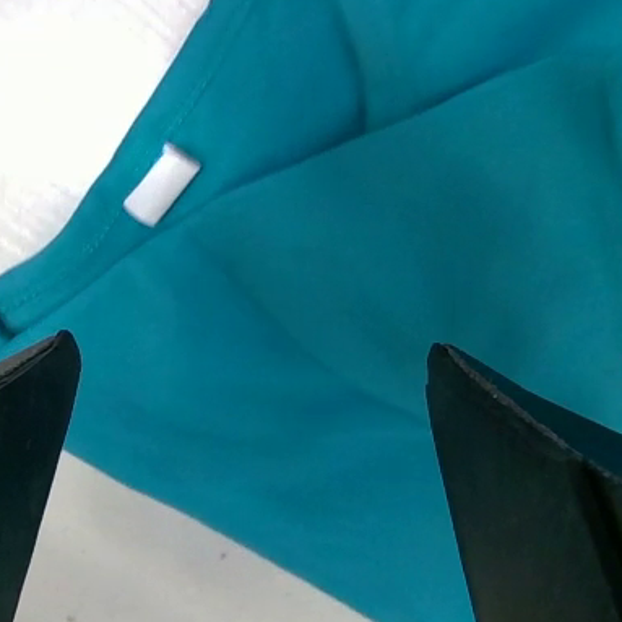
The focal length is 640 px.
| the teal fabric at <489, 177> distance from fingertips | 4.2 inches |
